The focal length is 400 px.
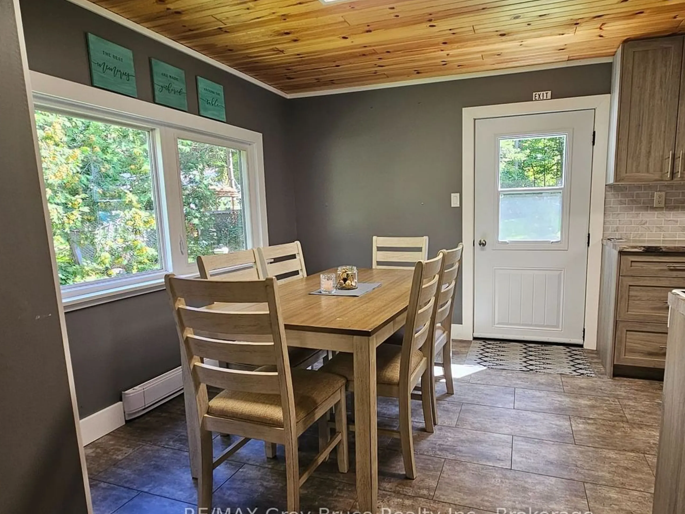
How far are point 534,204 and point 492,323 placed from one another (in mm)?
1103

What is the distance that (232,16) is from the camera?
2.37 m

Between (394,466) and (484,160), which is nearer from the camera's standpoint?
(394,466)

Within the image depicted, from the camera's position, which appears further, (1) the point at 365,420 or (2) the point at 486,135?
(2) the point at 486,135

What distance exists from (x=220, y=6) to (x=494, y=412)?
270 centimetres

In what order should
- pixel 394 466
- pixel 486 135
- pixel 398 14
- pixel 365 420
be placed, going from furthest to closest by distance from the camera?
1. pixel 486 135
2. pixel 398 14
3. pixel 394 466
4. pixel 365 420

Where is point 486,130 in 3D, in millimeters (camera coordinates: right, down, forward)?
(1228, -1060, 3291)

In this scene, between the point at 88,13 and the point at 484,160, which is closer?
the point at 88,13

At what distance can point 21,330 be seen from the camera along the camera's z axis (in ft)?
3.20

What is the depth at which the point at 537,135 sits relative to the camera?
3.13m

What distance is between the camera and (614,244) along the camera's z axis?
103 inches

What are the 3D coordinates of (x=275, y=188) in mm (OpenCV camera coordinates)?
(-586, -632, 3844)

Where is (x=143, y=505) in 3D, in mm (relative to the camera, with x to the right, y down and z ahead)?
(-797, 1018, 1738)

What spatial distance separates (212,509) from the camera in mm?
1670

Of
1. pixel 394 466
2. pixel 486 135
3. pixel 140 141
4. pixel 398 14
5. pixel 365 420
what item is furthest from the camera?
pixel 486 135

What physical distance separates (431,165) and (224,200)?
5.77 ft

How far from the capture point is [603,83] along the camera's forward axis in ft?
9.56

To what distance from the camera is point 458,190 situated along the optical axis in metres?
3.43

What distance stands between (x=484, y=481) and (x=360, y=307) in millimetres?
930

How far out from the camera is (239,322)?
52.1 inches

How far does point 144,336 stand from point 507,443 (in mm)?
2187

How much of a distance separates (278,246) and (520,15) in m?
2.00

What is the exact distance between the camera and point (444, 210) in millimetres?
3509
